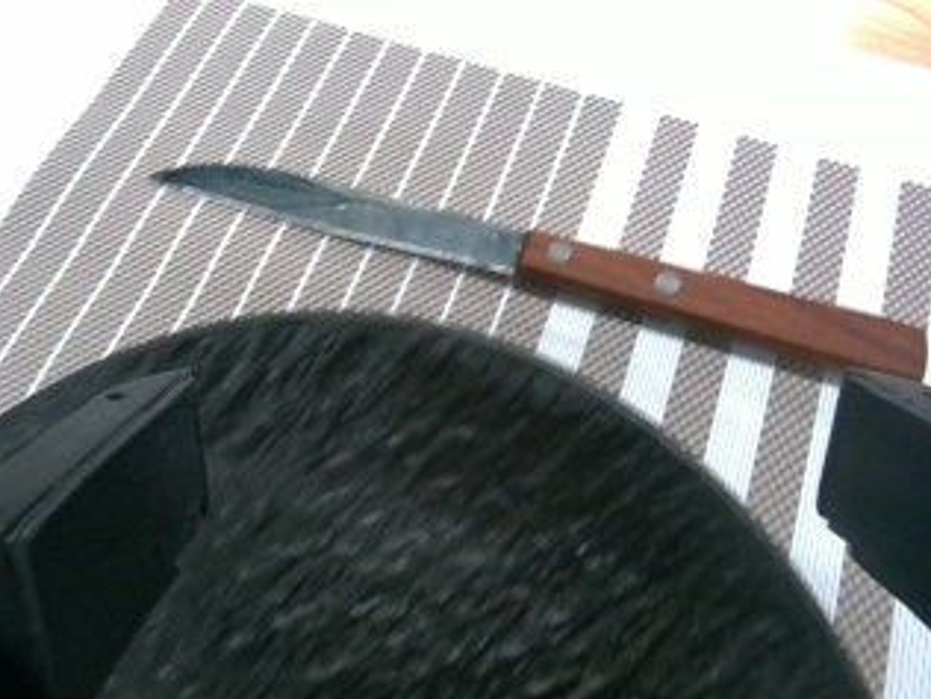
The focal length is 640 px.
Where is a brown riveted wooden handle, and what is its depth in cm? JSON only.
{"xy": [820, 331], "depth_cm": 14.9}
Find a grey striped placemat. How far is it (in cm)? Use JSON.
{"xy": [119, 261], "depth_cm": 17.3}
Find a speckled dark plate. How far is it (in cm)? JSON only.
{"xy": [469, 547], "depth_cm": 12.8}
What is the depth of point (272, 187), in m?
0.180
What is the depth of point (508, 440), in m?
0.132
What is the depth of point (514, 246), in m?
0.168
